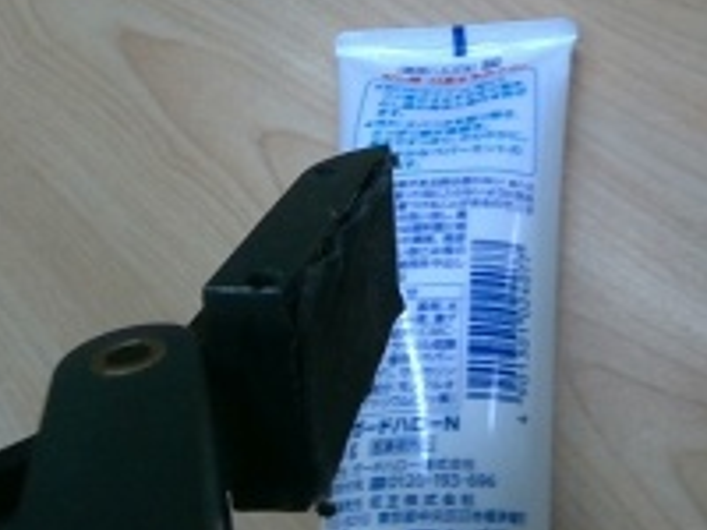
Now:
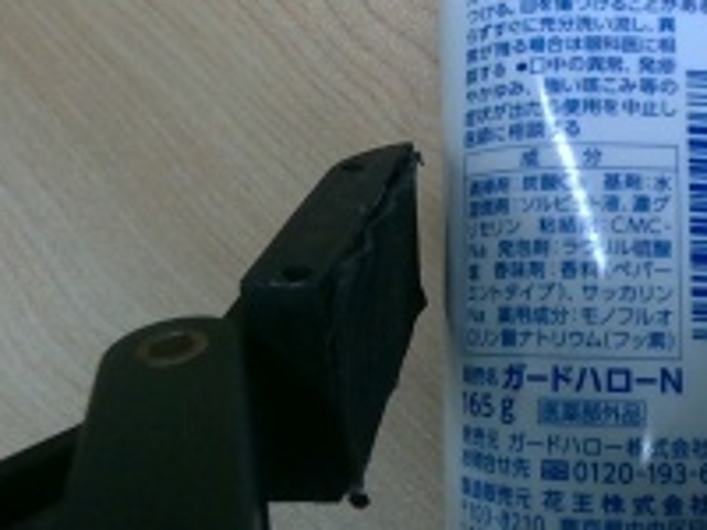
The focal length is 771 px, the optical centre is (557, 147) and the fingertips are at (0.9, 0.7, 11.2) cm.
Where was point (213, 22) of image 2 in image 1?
[195, 238]
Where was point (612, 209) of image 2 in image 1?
[422, 322]
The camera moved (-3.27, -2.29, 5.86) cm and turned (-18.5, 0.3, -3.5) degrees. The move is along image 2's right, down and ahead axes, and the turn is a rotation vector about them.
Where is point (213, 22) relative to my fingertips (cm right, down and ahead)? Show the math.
Same point in image 1: (195, 238)
Lens distortion: small
Without the rotation = (195, 238) rotated by (18.5, -0.3, 3.5) degrees = (186, -37)
Disparity in y = -37 - 22 = -59 px
Pixels from centre = -37 - 147 = -184 px
Depth = (focal length * move down - pixels from centre * move ahead) / disparity = (771 * (-2.29) - (-184) * 5.86) / (-59) = (-1765.59 - (-1078.24)) / (-59) = -687.35 / (-59) = 11.7 cm
Right of the camera = (x - centre x) * depth / focal length = (213 - 557) * 11.7 / 771 = -5.2 cm
Down from the camera = (y - centre y) * depth / focal length = (22 - 147) * 11.7 / 771 = -1.9 cm
From the fingertips = (right, down, depth) - fingertips = (-5.2, -1.9, 11.7) - (0.9, 0.7, 11.2) = (-6.1, -2.6, 0.5) cm
Between the fingers? no
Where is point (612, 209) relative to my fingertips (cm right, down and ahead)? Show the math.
Same point in image 1: (422, 322)
Lens distortion: small
Without the rotation = (422, 322) rotated by (18.5, -0.3, 3.5) degrees = (418, 62)
Disparity in x = 418 - 612 = -194 px
Pixels from centre = 418 - 557 = -139 px
Depth = (focal length * move right - pixels from centre * move ahead) / disparity = (771 * (-3.27) - (-139) * 5.86) / (-194) = (-2521.17 - (-814.54)) / (-194) = -1706.63 / (-194) = 8.8 cm
Right of the camera = (x - centre x) * depth / focal length = (612 - 557) * 8.8 / 771 = 0.6 cm
Down from the camera = (y - centre y) * depth / focal length = (209 - 147) * 8.8 / 771 = 0.7 cm
From the fingertips = (right, down, depth) - fingertips = (0.6, 0.7, 8.8) - (0.9, 0.7, 11.2) = (-0.3, 0.0, -2.4) cm
Between the fingers? yes
